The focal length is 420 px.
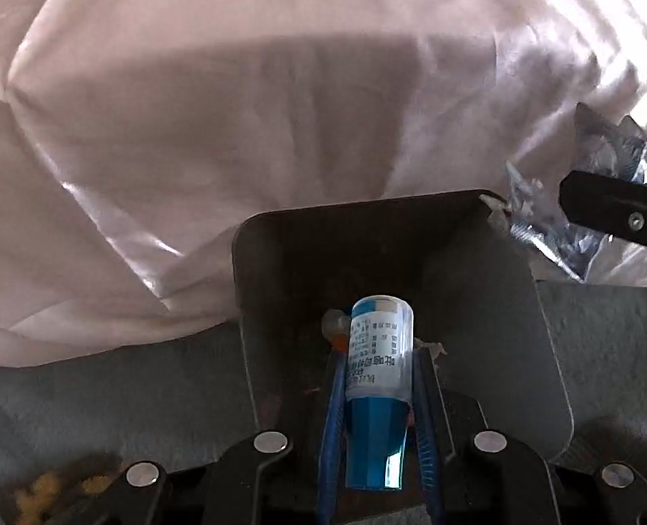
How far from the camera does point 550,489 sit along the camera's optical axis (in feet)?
0.185

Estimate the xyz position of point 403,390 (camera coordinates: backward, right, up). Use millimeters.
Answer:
(-111, 22, -36)

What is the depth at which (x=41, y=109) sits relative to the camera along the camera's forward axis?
0.129 meters

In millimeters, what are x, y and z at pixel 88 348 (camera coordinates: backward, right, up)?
(-324, -209, -75)

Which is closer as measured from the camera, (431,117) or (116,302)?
(431,117)

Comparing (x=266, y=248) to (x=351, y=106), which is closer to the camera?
(x=351, y=106)

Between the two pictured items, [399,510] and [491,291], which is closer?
[399,510]

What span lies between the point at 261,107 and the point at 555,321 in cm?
49.1

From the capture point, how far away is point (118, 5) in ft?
0.429

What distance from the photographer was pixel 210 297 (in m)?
0.310

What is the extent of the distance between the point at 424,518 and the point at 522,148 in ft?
1.289

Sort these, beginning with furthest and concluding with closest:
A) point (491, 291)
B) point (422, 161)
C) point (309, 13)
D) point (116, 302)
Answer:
point (491, 291), point (116, 302), point (422, 161), point (309, 13)

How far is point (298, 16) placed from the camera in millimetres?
129

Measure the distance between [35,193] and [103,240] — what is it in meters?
0.053

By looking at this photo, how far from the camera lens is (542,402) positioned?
247 millimetres

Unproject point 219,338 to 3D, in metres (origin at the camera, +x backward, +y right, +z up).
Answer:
(-0.465, -0.120, -0.085)

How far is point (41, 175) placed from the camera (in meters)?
0.157

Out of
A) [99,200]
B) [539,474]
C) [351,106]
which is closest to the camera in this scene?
[539,474]

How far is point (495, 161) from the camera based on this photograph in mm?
220

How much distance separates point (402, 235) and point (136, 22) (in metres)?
0.252

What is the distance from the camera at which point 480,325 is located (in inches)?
13.04

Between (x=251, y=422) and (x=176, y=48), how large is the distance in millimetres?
388

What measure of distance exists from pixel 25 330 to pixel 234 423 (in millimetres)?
241
